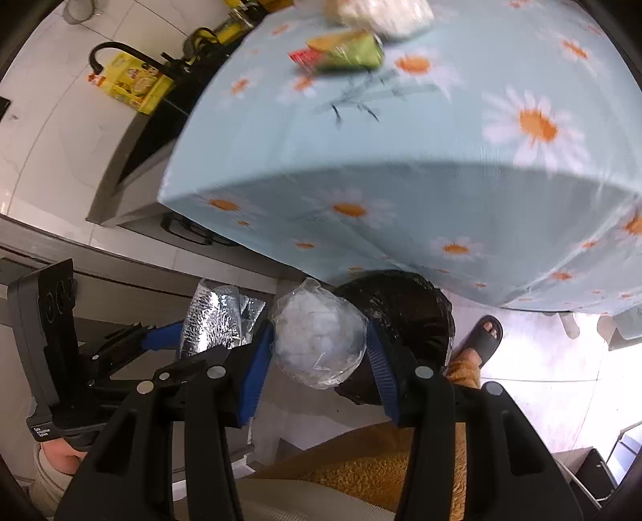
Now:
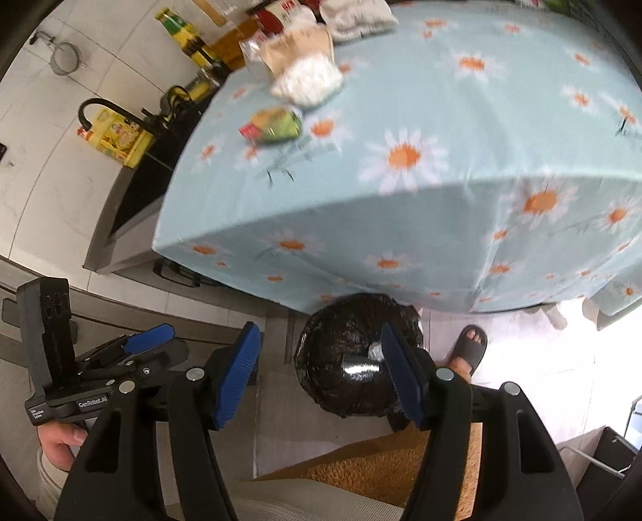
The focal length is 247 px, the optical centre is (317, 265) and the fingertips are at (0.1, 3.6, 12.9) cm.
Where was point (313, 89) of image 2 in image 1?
[402, 16]
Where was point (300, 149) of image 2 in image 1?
[383, 83]
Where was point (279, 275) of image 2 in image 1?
[310, 241]
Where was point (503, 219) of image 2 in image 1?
[603, 230]
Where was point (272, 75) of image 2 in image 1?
[335, 2]
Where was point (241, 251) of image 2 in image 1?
[274, 210]
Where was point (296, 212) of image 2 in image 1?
[381, 164]
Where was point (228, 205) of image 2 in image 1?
[268, 147]
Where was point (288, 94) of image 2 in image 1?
[368, 15]
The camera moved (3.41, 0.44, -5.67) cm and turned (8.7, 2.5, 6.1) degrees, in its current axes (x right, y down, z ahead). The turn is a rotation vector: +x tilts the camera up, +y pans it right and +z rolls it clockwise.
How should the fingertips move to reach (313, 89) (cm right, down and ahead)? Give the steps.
Match in image 1: (402, 16)
Lens distortion: too large to triangulate
Estimated depth ~ 16.3 cm
Right of the camera ~ -0.3 cm
Down from the camera ~ -14.4 cm
From the fingertips = (right, down, depth) - fingertips = (-0.3, -14.4, 16.3) - (0.1, 3.6, 12.9) = (-0.4, -18.0, 3.4) cm
Between the fingers? no
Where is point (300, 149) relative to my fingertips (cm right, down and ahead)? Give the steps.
Match in image 1: (383, 83)
Lens distortion: too large to triangulate
Estimated depth ~ 17.5 cm
Right of the camera ~ -1.3 cm
Down from the camera ~ -9.0 cm
From the fingertips = (right, down, depth) - fingertips = (-1.3, -9.0, 17.5) - (0.1, 3.6, 12.9) = (-1.4, -12.6, 4.6) cm
Between the fingers? no
